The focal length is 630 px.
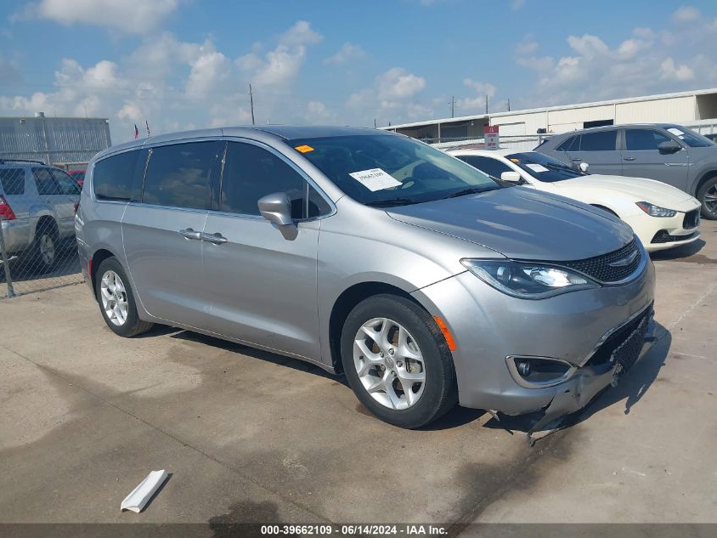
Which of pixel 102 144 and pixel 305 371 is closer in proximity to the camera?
pixel 305 371

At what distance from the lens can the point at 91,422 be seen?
4089mm

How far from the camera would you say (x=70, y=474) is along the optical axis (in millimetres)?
3446

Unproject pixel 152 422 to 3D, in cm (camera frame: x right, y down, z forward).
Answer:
(-131, 98, 403)

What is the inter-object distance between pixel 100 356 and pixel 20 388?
75 centimetres

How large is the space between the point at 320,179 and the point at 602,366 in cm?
199

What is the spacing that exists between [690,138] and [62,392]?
10.5 meters

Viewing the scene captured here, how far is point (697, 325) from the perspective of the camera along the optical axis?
5.17 meters

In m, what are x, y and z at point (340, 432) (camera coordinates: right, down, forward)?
(-0.11, 0.96, 3.74)

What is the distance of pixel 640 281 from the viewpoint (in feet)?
11.9

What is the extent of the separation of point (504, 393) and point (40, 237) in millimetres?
8422

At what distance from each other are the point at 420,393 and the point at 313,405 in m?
0.92

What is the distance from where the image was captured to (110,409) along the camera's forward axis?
14.1ft

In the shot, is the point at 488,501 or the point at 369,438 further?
the point at 369,438

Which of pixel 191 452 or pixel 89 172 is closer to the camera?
pixel 191 452

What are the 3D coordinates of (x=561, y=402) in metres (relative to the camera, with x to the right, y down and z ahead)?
(1.04, 0.68, 3.23)

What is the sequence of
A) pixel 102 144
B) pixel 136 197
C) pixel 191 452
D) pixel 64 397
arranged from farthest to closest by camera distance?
pixel 102 144, pixel 136 197, pixel 64 397, pixel 191 452

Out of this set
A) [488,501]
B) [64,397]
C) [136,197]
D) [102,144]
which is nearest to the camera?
[488,501]

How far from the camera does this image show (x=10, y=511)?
314 cm

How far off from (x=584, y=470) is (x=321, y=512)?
133 cm

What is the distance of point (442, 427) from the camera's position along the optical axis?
12.2ft

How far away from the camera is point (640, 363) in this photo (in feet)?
14.5

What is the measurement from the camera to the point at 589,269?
337cm
